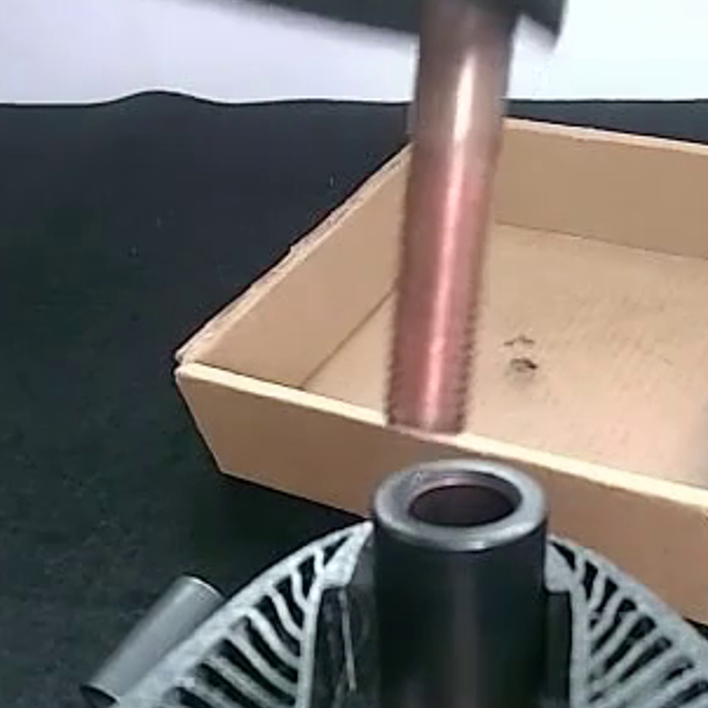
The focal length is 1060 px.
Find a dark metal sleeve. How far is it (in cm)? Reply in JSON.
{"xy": [444, 678], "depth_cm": 11.7}
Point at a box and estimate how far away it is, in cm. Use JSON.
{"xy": [638, 256], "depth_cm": 38.7}
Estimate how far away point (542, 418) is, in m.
0.33
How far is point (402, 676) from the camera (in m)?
0.12
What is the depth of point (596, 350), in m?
0.35
